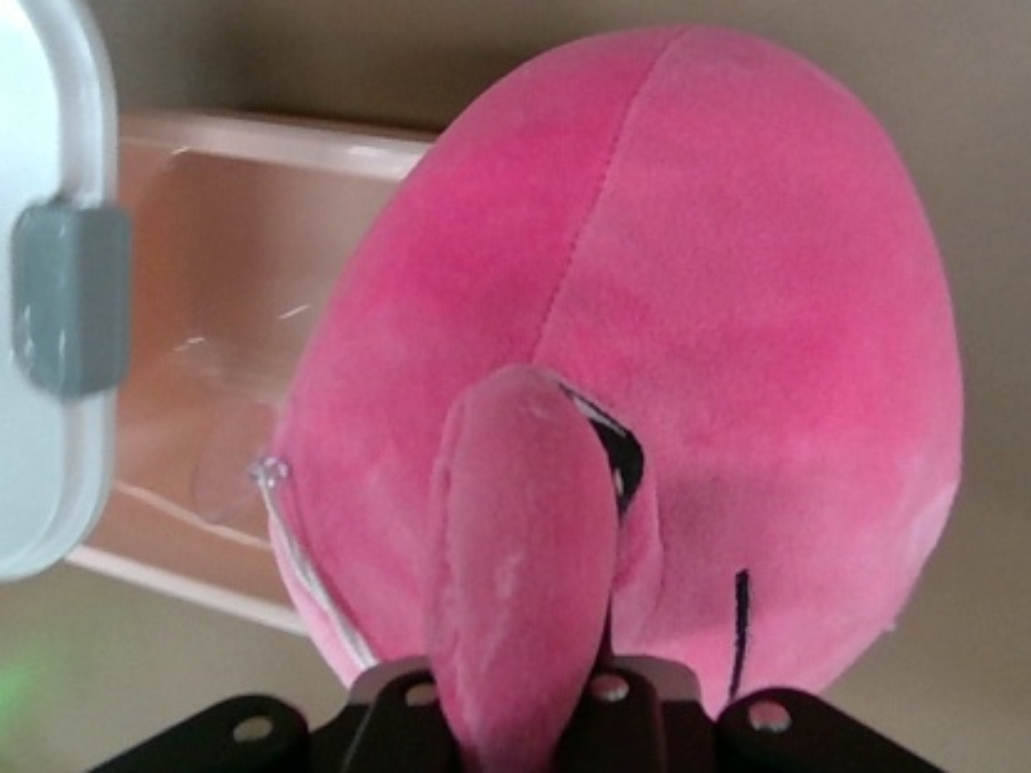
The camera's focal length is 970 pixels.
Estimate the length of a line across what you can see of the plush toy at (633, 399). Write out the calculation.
Real size ≈ 15.0 cm
Edge pixels: (295, 596), (929, 228)
Size in pixels = √((929 - 295)² + (596 - 228)²) = 733 px
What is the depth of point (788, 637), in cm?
17.5
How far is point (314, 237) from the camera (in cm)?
53.6
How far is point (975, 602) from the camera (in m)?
0.500
